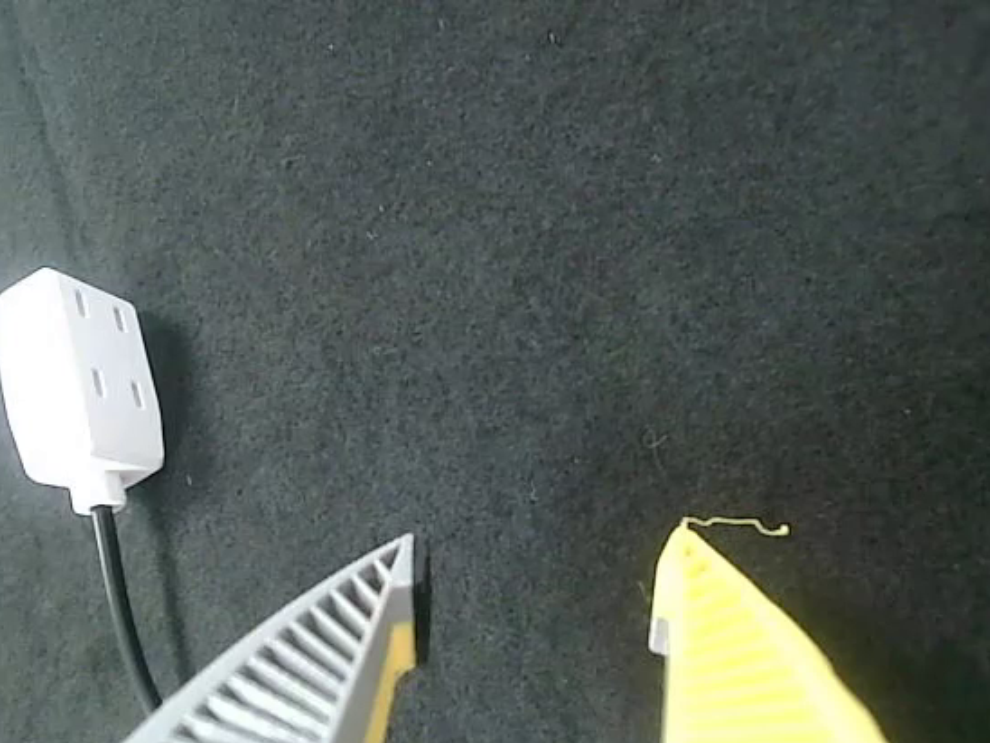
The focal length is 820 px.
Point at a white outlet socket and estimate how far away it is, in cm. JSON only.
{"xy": [78, 384], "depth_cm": 18.9}
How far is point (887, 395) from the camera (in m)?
0.14
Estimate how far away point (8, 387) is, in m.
0.19
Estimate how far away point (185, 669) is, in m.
0.19
